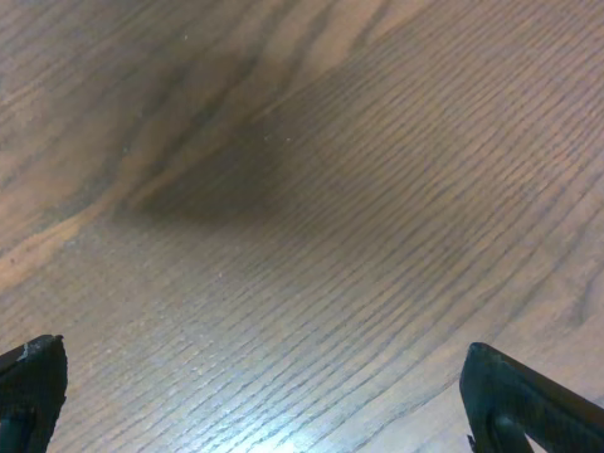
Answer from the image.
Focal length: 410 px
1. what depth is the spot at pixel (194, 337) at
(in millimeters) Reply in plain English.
The z-distance from the camera to the spot at pixel (194, 337) is 200 millimeters.
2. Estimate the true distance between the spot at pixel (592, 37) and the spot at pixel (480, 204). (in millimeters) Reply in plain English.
The actual distance between the spot at pixel (592, 37) and the spot at pixel (480, 204) is close to 113 millimeters.
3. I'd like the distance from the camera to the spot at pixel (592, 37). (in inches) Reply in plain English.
The spot at pixel (592, 37) lies at roughly 9.3 inches from the camera.
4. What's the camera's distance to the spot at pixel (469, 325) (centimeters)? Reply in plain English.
In camera coordinates, the spot at pixel (469, 325) has a depth of 21.3 centimeters.
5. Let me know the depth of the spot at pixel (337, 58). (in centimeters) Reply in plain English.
The distance between the lens and the spot at pixel (337, 58) is 22.2 centimeters.
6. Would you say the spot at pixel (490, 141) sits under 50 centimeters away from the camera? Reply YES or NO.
YES.
